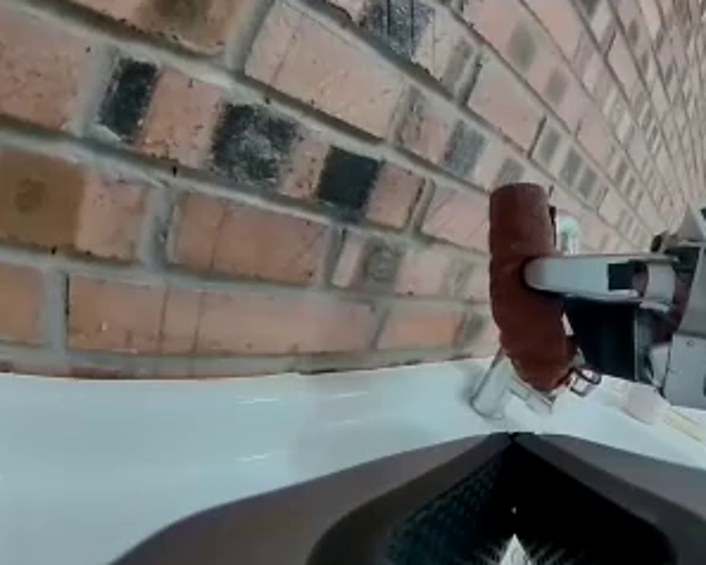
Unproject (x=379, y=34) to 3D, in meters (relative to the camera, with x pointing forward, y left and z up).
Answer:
(0.226, -0.006, 0.171)

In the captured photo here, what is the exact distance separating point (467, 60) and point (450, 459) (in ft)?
0.985

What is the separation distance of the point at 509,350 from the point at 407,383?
6.60 inches

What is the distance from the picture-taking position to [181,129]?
20.6 centimetres

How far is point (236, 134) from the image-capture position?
0.221 m

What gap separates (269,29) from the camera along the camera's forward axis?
0.199 metres

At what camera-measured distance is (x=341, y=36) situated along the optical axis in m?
0.217

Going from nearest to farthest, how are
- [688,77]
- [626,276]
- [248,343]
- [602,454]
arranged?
1. [602,454]
2. [626,276]
3. [248,343]
4. [688,77]

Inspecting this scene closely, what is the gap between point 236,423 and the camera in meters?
0.277

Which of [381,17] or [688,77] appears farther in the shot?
[688,77]

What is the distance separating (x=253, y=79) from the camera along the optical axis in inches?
8.27

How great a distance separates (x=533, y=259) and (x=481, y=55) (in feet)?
0.619

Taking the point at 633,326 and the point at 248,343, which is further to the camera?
the point at 248,343

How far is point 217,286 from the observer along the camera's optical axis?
0.259 meters

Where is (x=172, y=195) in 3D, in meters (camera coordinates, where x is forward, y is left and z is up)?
(0.221, 0.110, 0.049)

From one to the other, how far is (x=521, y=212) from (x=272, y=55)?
7.89 inches

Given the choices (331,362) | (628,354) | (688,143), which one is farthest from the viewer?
(688,143)

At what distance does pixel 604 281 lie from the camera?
0.624 feet

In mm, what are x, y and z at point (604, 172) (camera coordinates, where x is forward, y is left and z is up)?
(453, -384, 182)

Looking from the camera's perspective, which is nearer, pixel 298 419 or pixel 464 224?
pixel 298 419

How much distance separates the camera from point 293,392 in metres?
0.314

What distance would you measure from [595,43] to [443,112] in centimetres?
25.8

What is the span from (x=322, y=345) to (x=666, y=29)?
726 mm
